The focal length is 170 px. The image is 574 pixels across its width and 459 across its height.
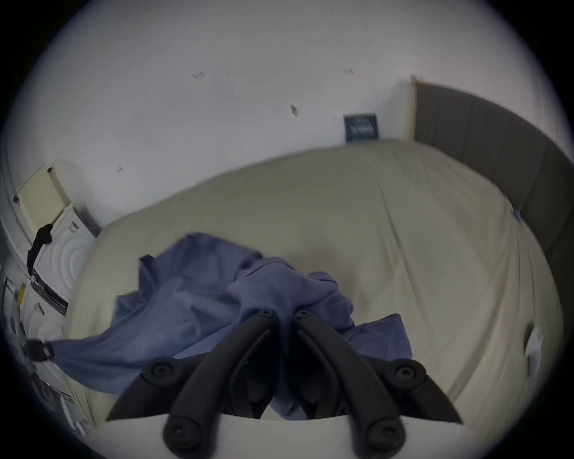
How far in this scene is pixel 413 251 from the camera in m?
0.24

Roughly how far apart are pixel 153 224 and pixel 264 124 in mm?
608

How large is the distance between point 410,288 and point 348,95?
773 mm

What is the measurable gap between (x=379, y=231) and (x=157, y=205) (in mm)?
891

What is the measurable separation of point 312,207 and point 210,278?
262mm

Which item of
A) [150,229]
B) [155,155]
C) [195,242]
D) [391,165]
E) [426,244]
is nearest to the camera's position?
[426,244]

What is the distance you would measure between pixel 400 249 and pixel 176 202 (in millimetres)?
751

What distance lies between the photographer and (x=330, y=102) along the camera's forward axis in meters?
0.59

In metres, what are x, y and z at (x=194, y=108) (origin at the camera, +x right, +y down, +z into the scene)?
(-0.389, -0.512, 0.528)

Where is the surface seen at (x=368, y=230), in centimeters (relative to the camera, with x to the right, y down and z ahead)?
(15.4, 0.2, 30.1)

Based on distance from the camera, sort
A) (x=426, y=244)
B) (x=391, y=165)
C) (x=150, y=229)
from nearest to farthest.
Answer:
(x=426, y=244), (x=391, y=165), (x=150, y=229)

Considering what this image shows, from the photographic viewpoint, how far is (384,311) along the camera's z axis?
19.7cm

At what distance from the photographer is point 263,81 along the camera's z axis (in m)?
0.50

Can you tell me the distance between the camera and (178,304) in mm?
230

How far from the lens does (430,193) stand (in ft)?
1.06

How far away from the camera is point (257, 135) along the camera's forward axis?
657 mm

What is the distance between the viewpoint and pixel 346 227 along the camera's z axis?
32.0cm

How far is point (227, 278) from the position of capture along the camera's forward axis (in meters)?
0.26

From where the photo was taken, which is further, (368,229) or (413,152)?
(413,152)

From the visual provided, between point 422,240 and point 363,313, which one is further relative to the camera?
point 422,240

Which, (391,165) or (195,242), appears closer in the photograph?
(195,242)

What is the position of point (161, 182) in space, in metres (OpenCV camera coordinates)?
(-0.662, -0.253, 0.716)

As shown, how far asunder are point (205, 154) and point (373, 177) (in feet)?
2.28
